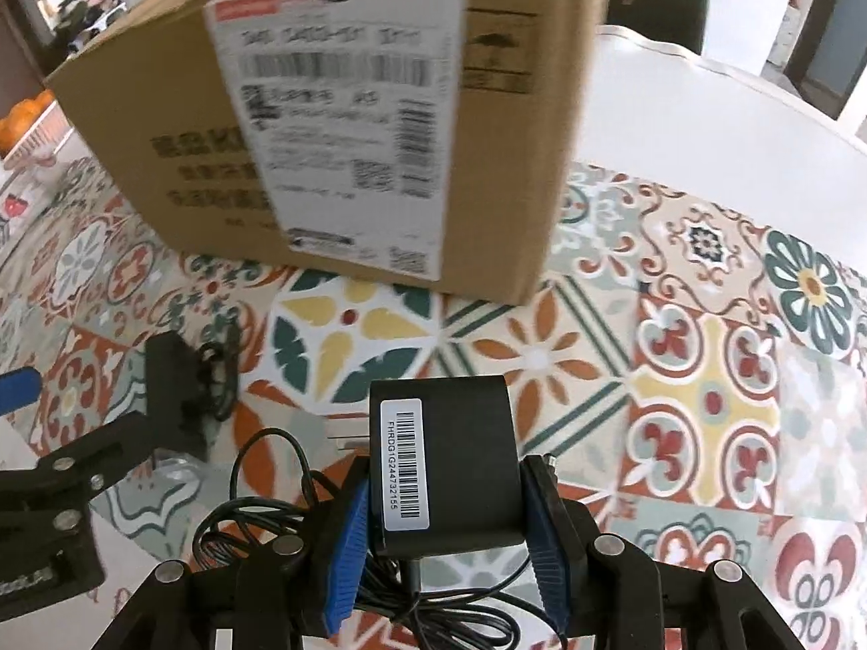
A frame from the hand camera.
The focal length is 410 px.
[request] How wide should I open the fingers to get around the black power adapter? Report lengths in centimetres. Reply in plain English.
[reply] The span of the black power adapter from edge to edge is 4.0 centimetres.
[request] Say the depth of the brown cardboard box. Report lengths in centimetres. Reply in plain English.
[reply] The picture puts the brown cardboard box at a depth of 10.0 centimetres.
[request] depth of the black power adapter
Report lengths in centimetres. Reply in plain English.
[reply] In this image, the depth of the black power adapter is roughly 10.6 centimetres.
